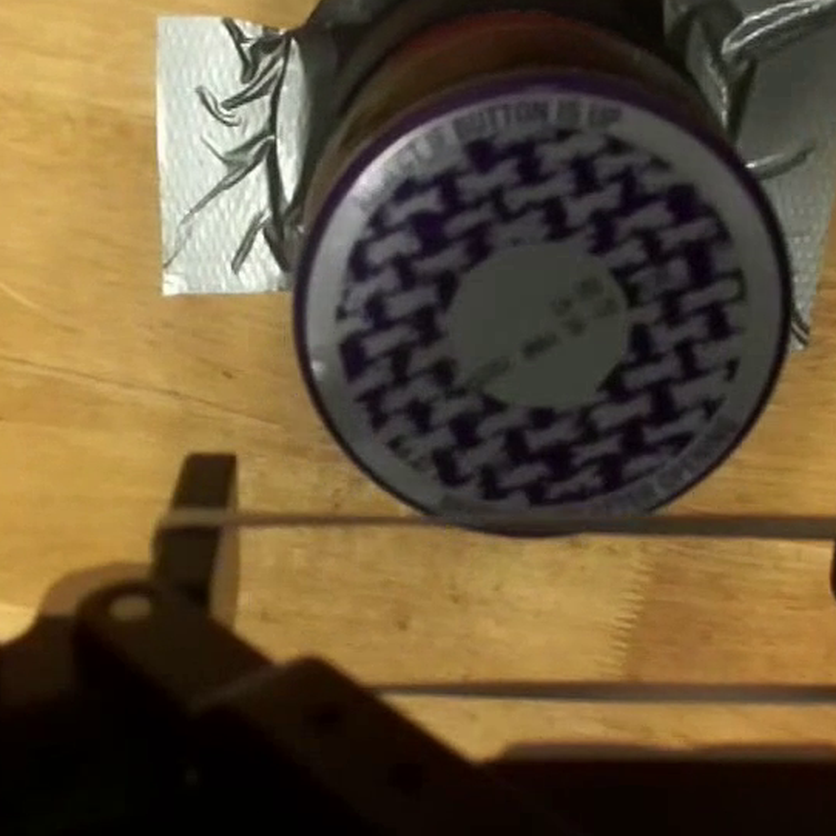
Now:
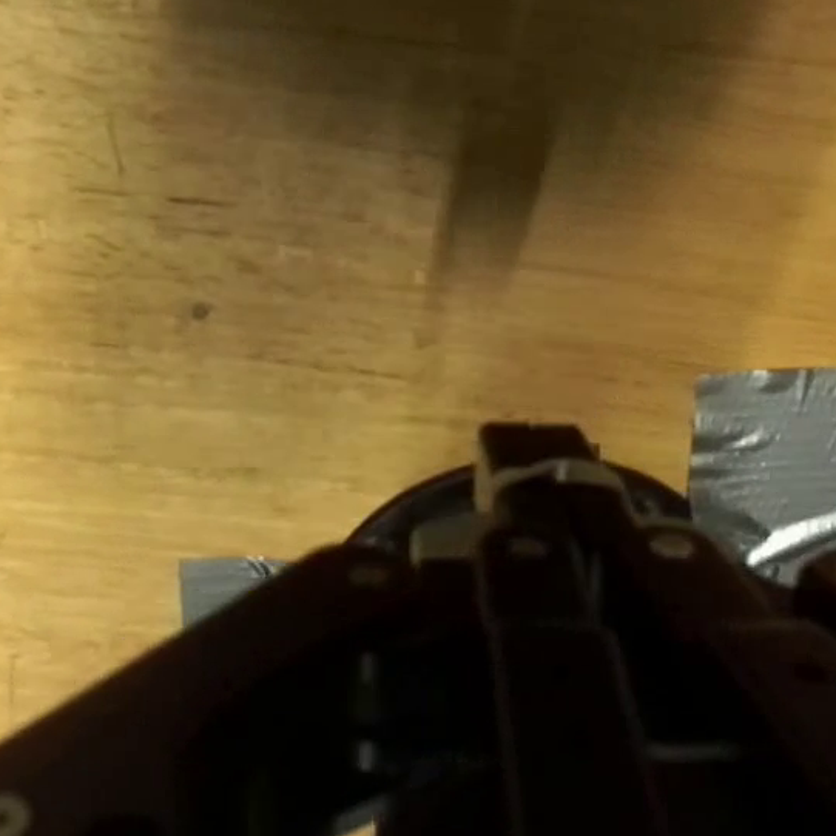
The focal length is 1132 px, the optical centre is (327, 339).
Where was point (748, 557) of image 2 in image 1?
[722, 46]
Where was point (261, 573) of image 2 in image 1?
[235, 38]
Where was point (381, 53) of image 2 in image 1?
out of view
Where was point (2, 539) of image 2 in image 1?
out of view
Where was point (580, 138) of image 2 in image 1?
out of view
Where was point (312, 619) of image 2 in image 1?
on the gripper
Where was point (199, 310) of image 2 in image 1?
out of view
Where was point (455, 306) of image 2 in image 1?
out of view
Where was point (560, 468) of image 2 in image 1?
on the gripper
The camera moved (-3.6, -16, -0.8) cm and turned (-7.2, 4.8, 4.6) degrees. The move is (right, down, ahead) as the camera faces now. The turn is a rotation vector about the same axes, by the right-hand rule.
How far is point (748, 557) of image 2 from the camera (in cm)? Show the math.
In image 1: (722, 46)
Lens distortion: small
Without the rotation = (722, 46) rotated by (7.2, -4.8, -4.6) degrees = (602, -130)
Shift in y = -130 − 557 = -687 px
Pixels from centre = -130 − 339 = -469 px
Depth = (focal length × move down − pixels from centre × move ahead) ÷ shift = (1132 × (-16) − (-469) × (-0.8)) ÷ (-687) = (-18112 − 375.2) ÷ (-687) = -18487.2 ÷ (-687) = 26.9 cm
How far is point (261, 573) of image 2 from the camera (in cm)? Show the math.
In image 1: (235, 38)
Lens distortion: small
Without the rotation = (235, 38) rotated by (7.2, -4.8, -4.6) degrees = (101, -112)
Shift in y = -112 − 573 = -685 px
Pixels from centre = -112 − 339 = -451 px
Depth = (focal length × move down − pixels from centre × move ahead) ÷ shift = (1132 × (-16) − (-451) × (-0.8)) ÷ (-685) = (-18112 − 360.8) ÷ (-685) = -18472.8 ÷ (-685) = 27.0 cm
